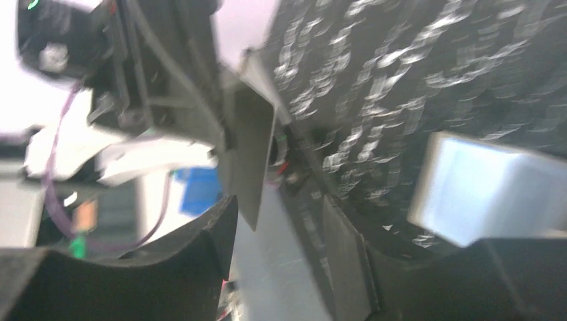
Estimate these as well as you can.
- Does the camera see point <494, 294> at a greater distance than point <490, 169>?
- no
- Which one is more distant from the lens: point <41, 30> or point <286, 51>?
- point <286, 51>
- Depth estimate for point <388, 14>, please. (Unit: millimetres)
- about 354 mm
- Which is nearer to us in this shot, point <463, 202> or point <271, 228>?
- point <463, 202>
